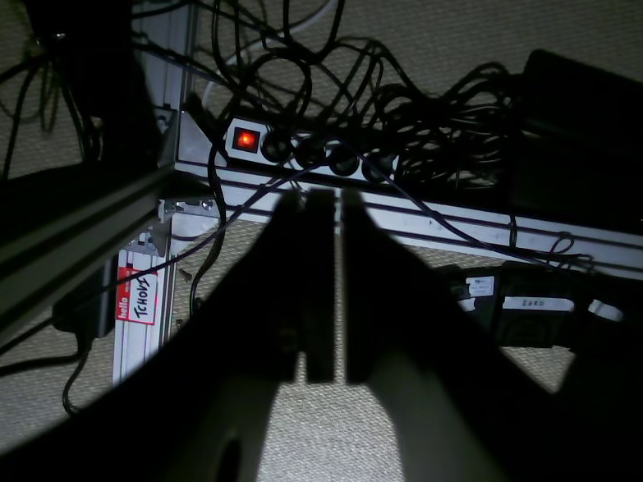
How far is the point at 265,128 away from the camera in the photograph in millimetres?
508

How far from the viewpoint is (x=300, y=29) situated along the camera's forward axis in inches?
21.05

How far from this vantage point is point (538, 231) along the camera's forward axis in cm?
50.8

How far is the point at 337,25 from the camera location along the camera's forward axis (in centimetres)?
53.4

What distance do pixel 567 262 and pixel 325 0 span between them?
1.362 ft

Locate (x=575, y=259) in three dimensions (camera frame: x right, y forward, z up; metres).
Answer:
(0.293, 0.512, -0.021)

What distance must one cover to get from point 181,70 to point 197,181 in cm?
11.9

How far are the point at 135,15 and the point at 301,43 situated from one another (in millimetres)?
181

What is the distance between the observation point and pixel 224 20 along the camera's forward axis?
0.525 metres

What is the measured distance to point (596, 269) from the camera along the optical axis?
0.514 meters

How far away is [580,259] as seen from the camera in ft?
1.679

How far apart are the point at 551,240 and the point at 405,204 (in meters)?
0.173

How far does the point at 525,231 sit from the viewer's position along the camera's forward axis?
509 millimetres

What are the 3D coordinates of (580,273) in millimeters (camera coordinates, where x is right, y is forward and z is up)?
(302, 517, -38)

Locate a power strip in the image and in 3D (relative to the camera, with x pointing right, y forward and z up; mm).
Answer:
(307,151), at (-15, 513, 101)
